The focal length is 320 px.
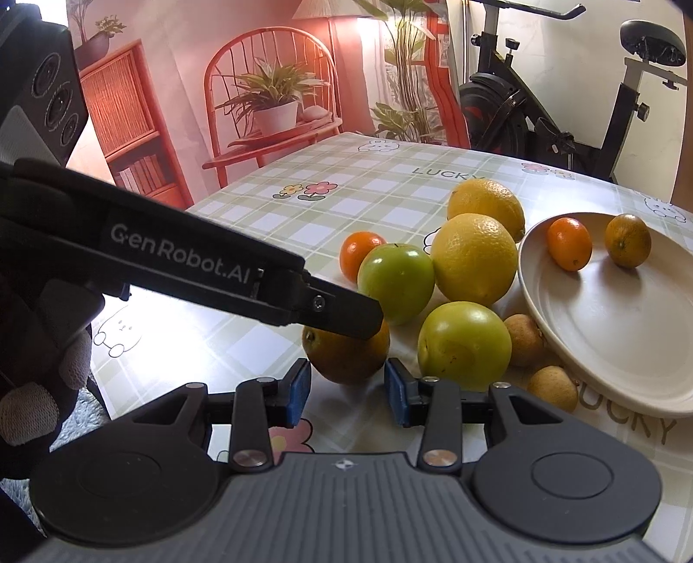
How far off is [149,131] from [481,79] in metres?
1.138

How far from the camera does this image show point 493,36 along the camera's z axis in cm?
81.2

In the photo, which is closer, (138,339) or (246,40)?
(138,339)

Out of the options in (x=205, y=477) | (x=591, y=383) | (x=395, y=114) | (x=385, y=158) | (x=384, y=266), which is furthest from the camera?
(x=395, y=114)

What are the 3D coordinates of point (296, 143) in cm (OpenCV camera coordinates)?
(-13.6, -42.6, 89.9)

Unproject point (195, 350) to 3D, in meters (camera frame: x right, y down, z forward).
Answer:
(-0.102, 0.045, 0.206)

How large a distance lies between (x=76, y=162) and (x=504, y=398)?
116.5 cm

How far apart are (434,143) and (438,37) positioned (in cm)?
42.9

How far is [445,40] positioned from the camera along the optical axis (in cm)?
90.4

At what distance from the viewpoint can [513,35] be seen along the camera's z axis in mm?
927

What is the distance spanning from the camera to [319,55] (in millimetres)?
777

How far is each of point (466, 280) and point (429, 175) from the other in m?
0.246

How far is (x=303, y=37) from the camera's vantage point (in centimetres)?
72.2

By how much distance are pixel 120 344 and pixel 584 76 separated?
1580mm

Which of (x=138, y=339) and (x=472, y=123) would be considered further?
(x=472, y=123)

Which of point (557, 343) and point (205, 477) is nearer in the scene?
point (205, 477)

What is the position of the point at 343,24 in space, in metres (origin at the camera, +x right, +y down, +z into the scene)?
(0.002, -0.785, 0.743)

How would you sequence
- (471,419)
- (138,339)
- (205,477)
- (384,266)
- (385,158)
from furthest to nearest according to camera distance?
(385,158) > (138,339) > (384,266) > (471,419) > (205,477)

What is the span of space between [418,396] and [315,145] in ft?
1.843

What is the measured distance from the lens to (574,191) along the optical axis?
305 millimetres

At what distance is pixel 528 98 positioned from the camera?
32.98 inches

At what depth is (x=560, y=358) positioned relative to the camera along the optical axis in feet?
0.440

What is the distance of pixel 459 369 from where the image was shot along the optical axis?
13.0cm
